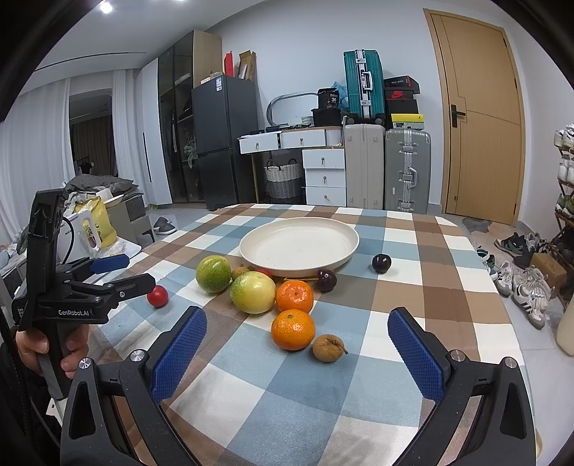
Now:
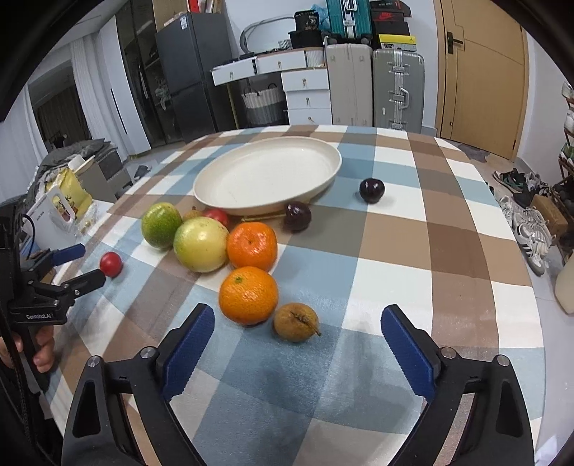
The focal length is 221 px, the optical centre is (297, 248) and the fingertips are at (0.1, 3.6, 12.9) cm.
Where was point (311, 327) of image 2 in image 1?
[340, 348]
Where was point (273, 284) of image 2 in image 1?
[312, 322]
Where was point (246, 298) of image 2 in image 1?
[295, 328]
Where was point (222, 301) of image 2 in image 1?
[275, 330]
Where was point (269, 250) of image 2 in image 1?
[309, 300]
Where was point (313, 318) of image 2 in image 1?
[341, 344]
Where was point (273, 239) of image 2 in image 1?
[311, 294]
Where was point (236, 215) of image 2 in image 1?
[278, 276]
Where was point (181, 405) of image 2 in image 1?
[227, 409]
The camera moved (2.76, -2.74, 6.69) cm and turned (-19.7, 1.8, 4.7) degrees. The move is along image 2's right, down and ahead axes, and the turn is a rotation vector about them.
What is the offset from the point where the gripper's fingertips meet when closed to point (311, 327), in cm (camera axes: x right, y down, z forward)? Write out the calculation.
Same point in image 1: (340, 348)
Lens distortion: too large to triangulate
Depth by eye ≈ 12.7 cm
Right of the camera ≈ 0.8 cm
Down from the camera ≈ 4.8 cm
Offset = (right, down, depth) − fingertips = (0.8, 4.8, 12.7) − (0.1, 3.6, 12.9) = (0.7, 1.2, -0.2) cm
Is that point where the fingertips would close? maybe
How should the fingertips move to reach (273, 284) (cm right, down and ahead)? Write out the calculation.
Same point in image 1: (312, 322)
Lens distortion: too large to triangulate
Depth by eye ≈ 14.9 cm
Right of the camera = (x − centre x) × depth / focal length = (273 − 297) × 14.9 / 221 = -1.6 cm
Down from the camera = (y − centre y) × depth / focal length = (284 − 248) × 14.9 / 221 = 2.4 cm
Offset = (right, down, depth) − fingertips = (-1.6, 2.4, 14.9) − (0.1, 3.6, 12.9) = (-1.7, -1.2, 2.0) cm
Is that point where the fingertips would close? no
